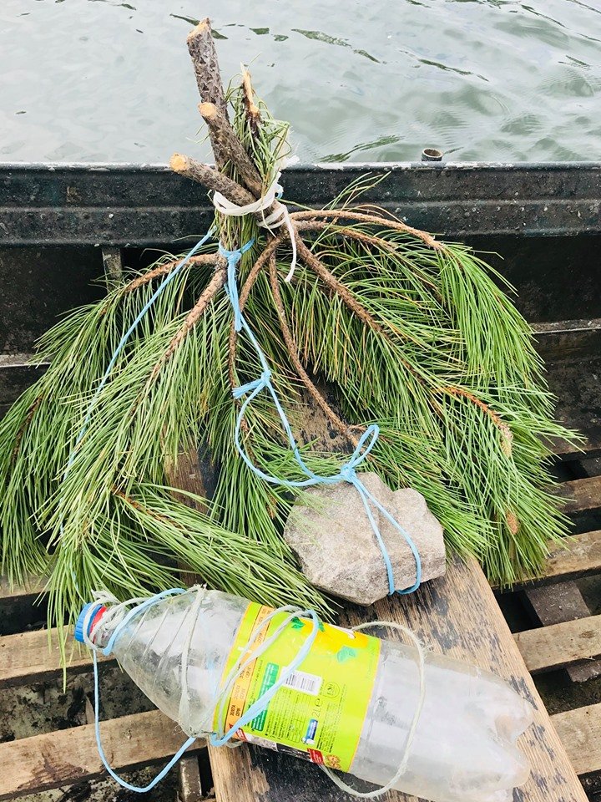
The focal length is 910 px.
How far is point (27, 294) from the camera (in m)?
0.95
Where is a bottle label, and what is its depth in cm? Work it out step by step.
Pixel: (306, 691)
Edge pixels: (238, 632), (360, 734)
Size in pixels = sqrt((360 - 238)**2 + (734 - 632)**2) = 159 px
Physical size ~ 11.9 cm
Depth = focal length * physical size / size in pixels = 910 * 11.9 / 159 = 68.1 cm
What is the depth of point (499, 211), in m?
0.94
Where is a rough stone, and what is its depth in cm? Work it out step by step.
Pixel: (356, 543)
Edge pixels: (284, 533), (444, 548)
Size in pixels = sqrt((444 - 284)**2 + (548 - 533)**2) = 161 px
Physical size ~ 13.8 cm
Depth = focal length * physical size / size in pixels = 910 * 13.8 / 161 = 78.0 cm
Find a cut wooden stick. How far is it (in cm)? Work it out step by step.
Pixel: (208, 75)
Edge pixels: (199, 22), (223, 165)
Size in pixels = sqrt((223 - 199)**2 + (165 - 22)**2) = 145 px
Physical size ~ 11.0 cm
Depth = focal length * physical size / size in pixels = 910 * 11.0 / 145 = 69.0 cm
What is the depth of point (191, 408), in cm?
80.7
